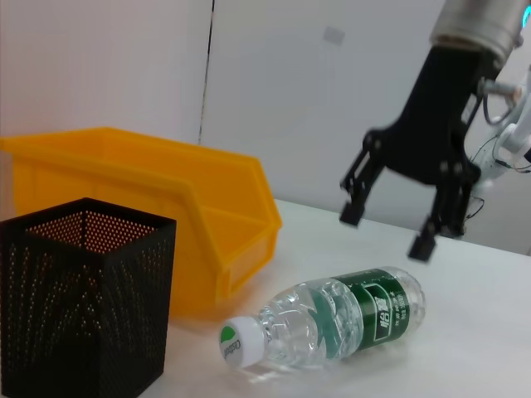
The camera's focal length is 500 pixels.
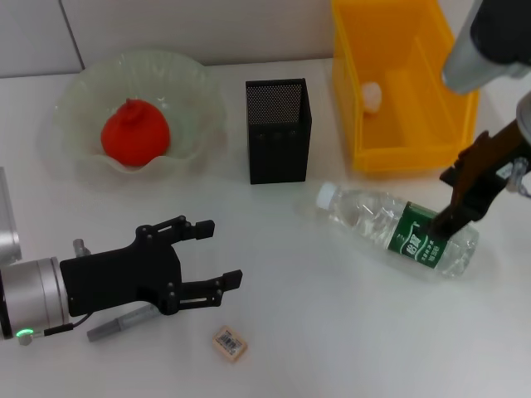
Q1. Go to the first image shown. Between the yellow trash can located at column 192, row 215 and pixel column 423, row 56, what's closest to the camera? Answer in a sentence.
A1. It looks like the yellow trash can located at column 192, row 215 is nearer.

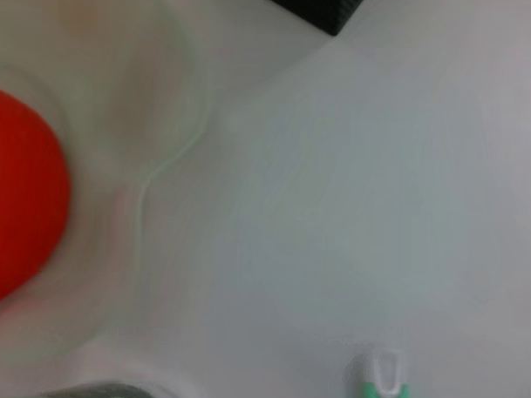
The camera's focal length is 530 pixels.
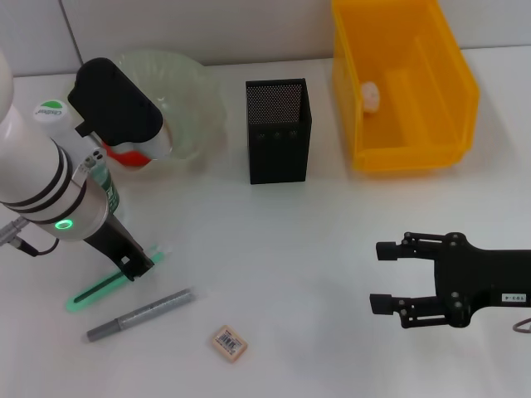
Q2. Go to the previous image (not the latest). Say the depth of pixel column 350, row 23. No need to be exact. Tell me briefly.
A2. 24 centimeters from the camera.

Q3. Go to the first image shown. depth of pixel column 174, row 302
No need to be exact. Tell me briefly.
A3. Somewhere near 40 centimeters.

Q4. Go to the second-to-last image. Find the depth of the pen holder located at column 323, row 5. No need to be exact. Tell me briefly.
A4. About 22 centimeters from the camera.

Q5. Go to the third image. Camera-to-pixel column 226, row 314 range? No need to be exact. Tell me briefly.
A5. Looks like 21 centimeters.

